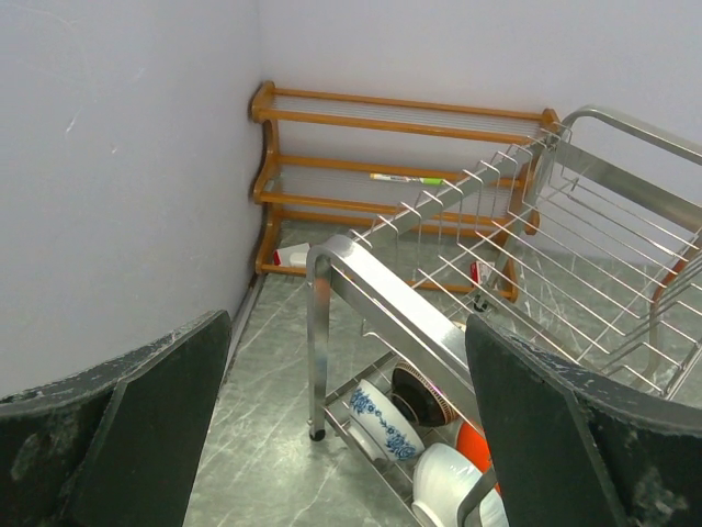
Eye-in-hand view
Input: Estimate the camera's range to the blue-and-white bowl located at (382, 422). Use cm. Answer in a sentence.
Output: In camera coordinates, the blue-and-white bowl located at (382, 422) has a depth of 50.2 cm.
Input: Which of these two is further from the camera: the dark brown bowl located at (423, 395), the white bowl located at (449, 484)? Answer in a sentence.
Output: Of the pair the dark brown bowl located at (423, 395) and the white bowl located at (449, 484), the one farther out is the dark brown bowl.
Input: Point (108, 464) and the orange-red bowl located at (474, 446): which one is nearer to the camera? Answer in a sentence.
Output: Checking point (108, 464) against the orange-red bowl located at (474, 446), the one with less depth is point (108, 464).
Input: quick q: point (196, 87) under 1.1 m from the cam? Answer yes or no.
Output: yes
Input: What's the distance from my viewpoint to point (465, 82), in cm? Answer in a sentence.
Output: Point (465, 82) appears at a camera distance of 71.6 cm.
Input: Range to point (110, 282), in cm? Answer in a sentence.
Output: From where the picture was taken, point (110, 282) is about 39.7 cm away.
